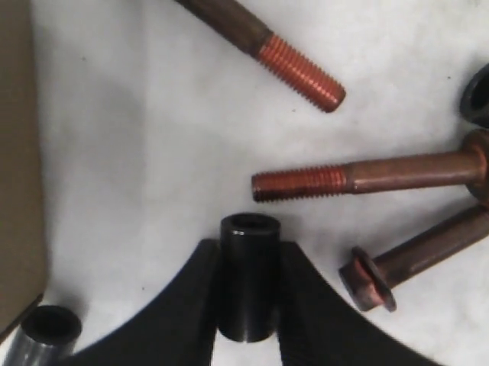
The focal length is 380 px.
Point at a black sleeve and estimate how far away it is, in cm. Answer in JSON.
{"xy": [250, 293], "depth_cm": 10.4}
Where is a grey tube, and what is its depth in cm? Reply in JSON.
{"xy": [47, 335], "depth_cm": 11.5}
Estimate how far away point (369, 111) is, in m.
0.115
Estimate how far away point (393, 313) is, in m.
0.130
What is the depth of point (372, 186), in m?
0.109
